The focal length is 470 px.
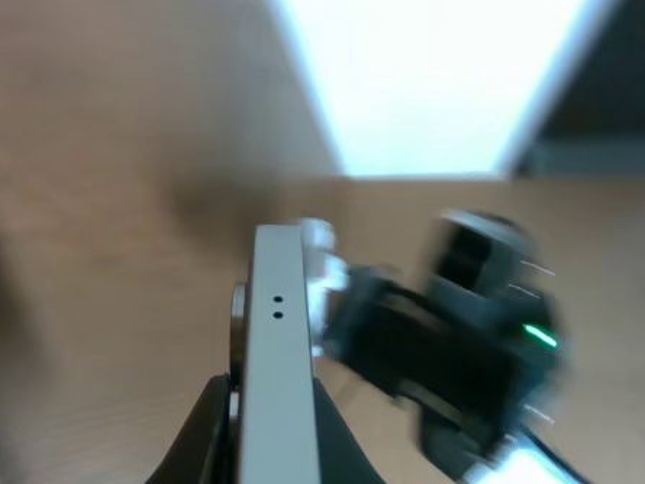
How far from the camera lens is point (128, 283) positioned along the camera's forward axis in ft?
0.91

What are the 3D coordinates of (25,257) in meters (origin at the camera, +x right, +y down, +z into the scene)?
(-0.130, 0.007, 0.195)

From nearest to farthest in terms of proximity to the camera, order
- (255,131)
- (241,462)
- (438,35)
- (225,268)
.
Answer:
(241,462) < (225,268) < (255,131) < (438,35)

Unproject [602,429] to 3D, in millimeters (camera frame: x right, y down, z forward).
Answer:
(555, 374, 989)

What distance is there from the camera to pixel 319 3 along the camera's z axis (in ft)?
1.85

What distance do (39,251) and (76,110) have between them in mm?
73

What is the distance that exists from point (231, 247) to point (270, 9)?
0.973 feet

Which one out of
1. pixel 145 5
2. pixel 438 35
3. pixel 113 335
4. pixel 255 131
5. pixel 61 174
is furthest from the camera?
pixel 438 35

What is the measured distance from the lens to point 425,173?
3.782 feet

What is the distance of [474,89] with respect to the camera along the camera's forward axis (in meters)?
0.76

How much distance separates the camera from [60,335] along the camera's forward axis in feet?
0.72

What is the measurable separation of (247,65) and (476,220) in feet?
0.97

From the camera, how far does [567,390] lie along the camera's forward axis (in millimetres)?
1014

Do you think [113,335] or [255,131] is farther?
[255,131]

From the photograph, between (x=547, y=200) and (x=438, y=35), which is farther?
(x=547, y=200)

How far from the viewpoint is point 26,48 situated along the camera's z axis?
19.1cm

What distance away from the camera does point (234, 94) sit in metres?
0.44

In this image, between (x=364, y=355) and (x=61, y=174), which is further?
(x=364, y=355)

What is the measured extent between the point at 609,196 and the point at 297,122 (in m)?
0.76

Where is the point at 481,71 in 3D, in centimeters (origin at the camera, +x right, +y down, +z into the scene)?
(23.3, -25.1, 71.0)

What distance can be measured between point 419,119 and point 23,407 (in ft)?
2.62

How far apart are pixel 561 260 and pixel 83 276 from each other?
3.457 feet

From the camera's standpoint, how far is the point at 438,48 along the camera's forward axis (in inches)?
25.69
